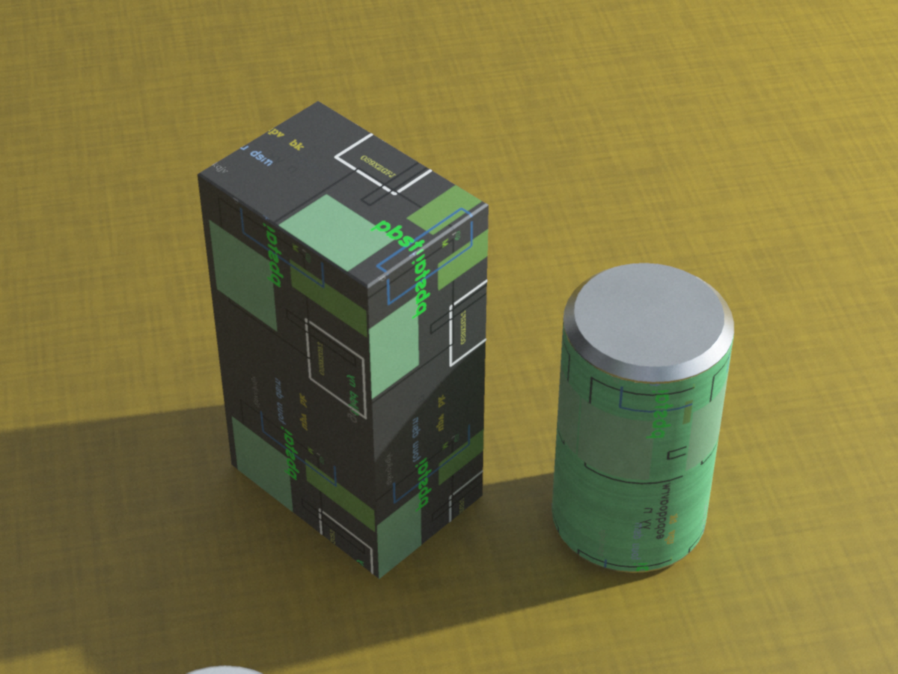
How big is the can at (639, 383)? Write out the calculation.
True size ≈ 13.3 cm
Edges: (612, 570), (657, 264)
Size in the image = √((657 - 612)² + (570 - 264)²) = 309 px
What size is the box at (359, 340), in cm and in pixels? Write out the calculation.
True size ≈ 19.4 cm
Edges: (333, 110), (387, 572)
Size in the image = √((387 - 333)² + (572 - 110)²) = 465 px
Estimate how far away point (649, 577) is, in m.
0.792
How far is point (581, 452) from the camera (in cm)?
75.2
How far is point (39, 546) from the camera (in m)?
0.803
